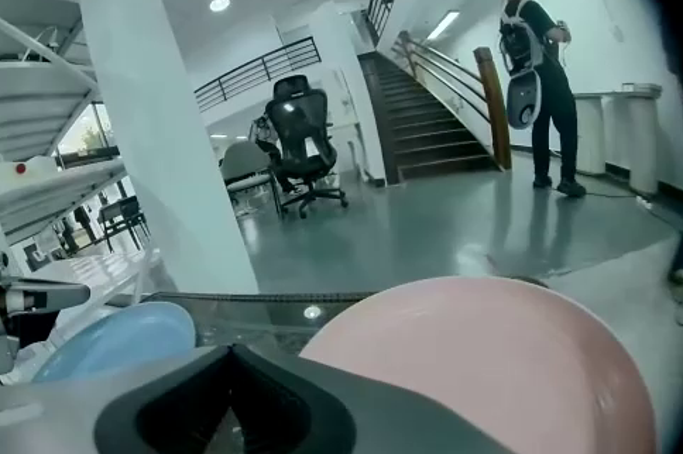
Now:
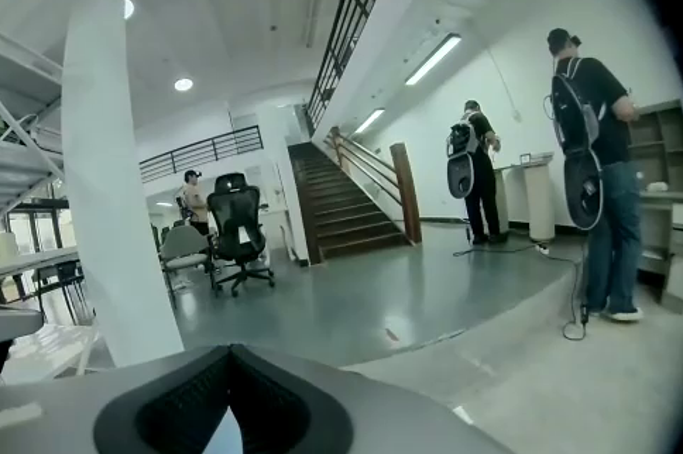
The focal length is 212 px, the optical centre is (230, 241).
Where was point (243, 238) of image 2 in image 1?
[311, 151]
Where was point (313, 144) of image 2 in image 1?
[380, 53]
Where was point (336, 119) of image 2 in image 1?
[403, 23]
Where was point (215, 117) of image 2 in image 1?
[262, 34]
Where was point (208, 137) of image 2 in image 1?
[257, 56]
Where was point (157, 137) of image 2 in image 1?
[201, 66]
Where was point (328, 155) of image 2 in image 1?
[398, 65]
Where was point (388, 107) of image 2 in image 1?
[464, 9]
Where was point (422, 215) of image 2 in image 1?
[509, 141]
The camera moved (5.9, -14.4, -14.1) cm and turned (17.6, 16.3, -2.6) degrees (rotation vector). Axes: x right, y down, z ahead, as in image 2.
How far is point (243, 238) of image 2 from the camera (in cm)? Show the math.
Match in image 1: (311, 151)
Lens distortion: too large to triangulate
Estimated depth ≈ 197.9 cm
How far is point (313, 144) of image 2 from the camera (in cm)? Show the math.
Match in image 1: (380, 53)
Lens distortion: too large to triangulate
Estimated depth ≈ 531.9 cm
